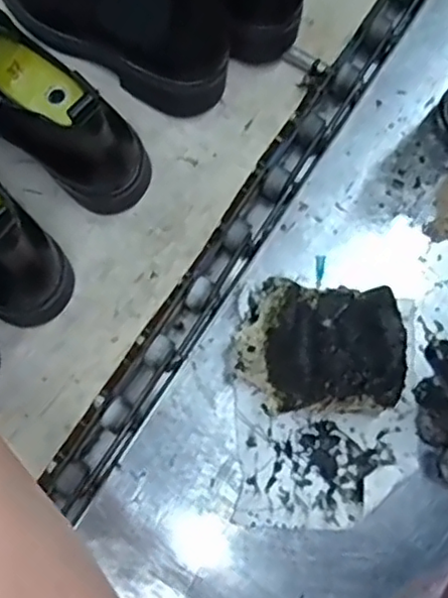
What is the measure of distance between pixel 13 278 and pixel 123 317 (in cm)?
10.6

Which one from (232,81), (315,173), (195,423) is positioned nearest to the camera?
(195,423)

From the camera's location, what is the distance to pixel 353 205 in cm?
50.3

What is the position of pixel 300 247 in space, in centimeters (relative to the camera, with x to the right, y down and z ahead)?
(5.7, -3.9, 49.1)

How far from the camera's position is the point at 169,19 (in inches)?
18.45

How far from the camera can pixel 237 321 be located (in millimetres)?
471

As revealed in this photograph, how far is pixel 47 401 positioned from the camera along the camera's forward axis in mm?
482

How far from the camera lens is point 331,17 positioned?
57.5 centimetres

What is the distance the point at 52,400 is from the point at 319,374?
8.26 inches

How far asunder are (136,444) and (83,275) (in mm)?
143

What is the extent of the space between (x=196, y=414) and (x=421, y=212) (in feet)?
0.76

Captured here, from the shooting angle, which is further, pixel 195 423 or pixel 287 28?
pixel 287 28

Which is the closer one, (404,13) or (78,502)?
(78,502)

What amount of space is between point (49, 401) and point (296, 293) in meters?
0.21

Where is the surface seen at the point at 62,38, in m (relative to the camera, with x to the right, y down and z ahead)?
(-0.137, -0.220, 0.533)

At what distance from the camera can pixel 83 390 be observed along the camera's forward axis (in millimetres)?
488

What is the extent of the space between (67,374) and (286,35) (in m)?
0.34

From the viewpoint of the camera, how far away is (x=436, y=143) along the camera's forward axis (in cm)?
52.1

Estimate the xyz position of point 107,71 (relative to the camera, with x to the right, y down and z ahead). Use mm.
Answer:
(-100, -194, 539)

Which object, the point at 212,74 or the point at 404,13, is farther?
the point at 404,13

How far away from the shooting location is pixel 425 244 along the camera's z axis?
500mm

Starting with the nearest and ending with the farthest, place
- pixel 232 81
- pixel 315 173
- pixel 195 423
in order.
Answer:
pixel 195 423
pixel 315 173
pixel 232 81

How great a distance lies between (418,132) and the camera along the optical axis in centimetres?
52.3
